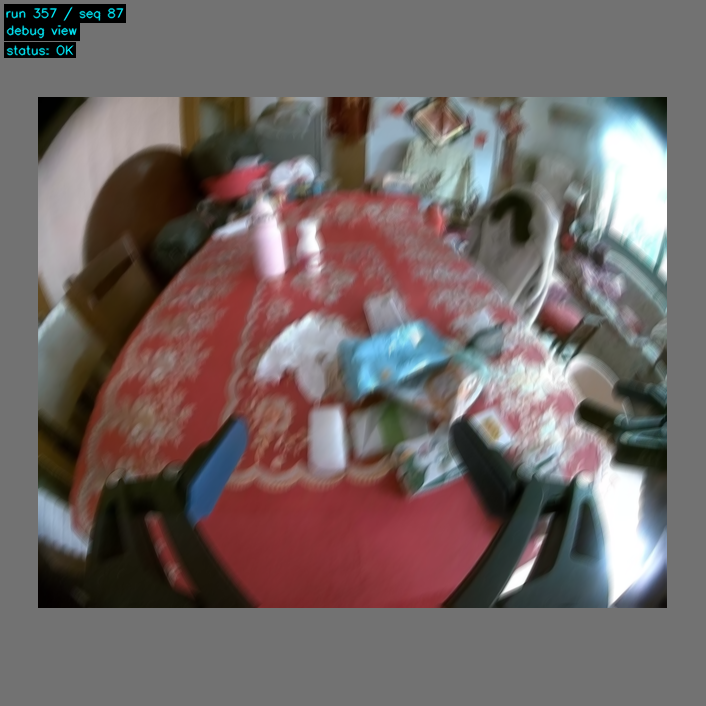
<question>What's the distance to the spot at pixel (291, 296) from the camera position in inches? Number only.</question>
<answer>17.0</answer>
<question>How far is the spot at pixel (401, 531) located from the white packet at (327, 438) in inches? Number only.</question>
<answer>4.5</answer>
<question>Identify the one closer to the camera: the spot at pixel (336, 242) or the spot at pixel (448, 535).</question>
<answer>spot at pixel (448, 535)</answer>
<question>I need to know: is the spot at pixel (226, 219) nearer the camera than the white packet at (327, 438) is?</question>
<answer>no</answer>
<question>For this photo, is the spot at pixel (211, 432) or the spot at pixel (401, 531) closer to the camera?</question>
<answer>spot at pixel (401, 531)</answer>
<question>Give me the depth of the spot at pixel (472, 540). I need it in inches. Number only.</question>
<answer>6.3</answer>
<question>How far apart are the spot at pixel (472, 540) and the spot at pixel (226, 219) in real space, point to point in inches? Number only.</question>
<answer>57.0</answer>
